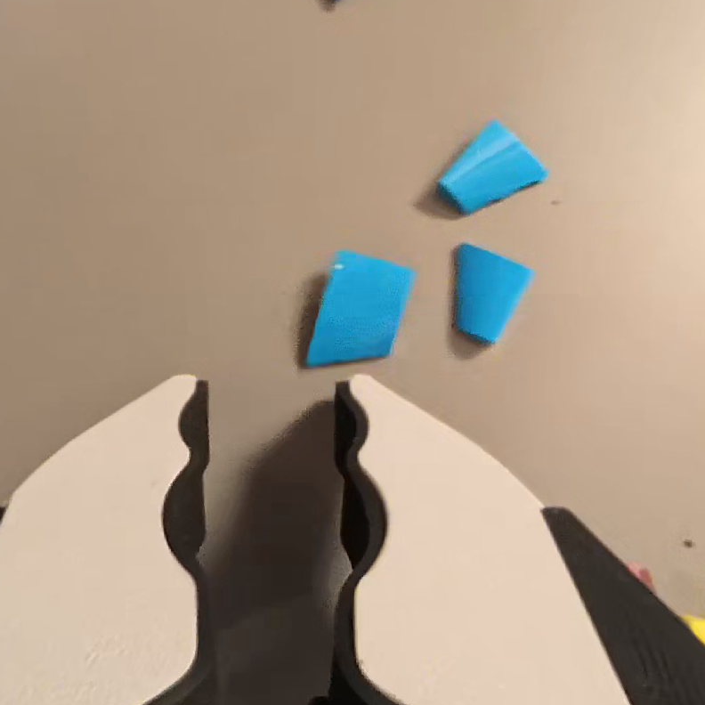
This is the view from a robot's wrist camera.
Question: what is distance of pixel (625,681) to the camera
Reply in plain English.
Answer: Seen from the camera, pixel (625,681) lies at a depth of 2.8 inches.

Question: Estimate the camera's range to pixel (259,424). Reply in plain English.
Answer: Pixel (259,424) sits 6.0 inches from the camera.

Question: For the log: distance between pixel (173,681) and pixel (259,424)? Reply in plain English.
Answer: Pixel (173,681) and pixel (259,424) sit about 3.4 inches from each other.

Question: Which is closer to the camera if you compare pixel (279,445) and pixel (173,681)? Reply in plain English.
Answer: Comparing pixel (279,445) and pixel (173,681), the smaller distance from the camera belongs to pixel (173,681).

